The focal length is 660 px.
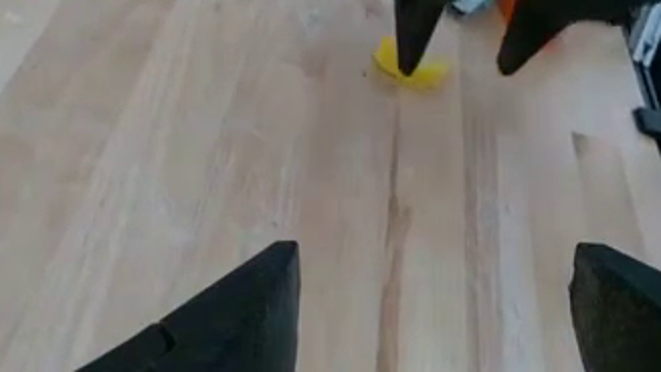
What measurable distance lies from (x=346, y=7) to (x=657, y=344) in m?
0.38

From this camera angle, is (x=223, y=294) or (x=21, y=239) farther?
(x=21, y=239)

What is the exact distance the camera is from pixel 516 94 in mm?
458

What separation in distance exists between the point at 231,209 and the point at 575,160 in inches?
10.09

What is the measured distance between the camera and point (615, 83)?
53.3 cm

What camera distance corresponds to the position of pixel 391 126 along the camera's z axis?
38.2 centimetres

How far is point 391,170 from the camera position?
361mm

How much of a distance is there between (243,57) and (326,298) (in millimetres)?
143

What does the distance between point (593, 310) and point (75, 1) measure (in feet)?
1.02

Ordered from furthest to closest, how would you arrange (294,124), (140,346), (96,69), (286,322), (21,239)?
1. (294,124)
2. (96,69)
3. (21,239)
4. (286,322)
5. (140,346)

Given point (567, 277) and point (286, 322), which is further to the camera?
point (567, 277)

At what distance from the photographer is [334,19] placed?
415 millimetres

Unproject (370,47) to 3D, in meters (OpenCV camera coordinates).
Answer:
(0.026, -0.089, 0.415)

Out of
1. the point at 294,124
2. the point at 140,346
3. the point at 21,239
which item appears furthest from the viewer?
the point at 294,124

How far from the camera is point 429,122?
399 millimetres

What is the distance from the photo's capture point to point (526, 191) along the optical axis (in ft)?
1.32

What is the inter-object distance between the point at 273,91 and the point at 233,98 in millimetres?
25

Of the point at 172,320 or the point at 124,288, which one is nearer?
the point at 172,320

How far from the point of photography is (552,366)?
0.33 m

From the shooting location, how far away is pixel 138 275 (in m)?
0.27

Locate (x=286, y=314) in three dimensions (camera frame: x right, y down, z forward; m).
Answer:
(-0.006, 0.018, 0.094)

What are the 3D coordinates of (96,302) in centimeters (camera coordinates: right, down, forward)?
(-8.8, 4.3, 25.5)

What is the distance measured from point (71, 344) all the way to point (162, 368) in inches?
7.72
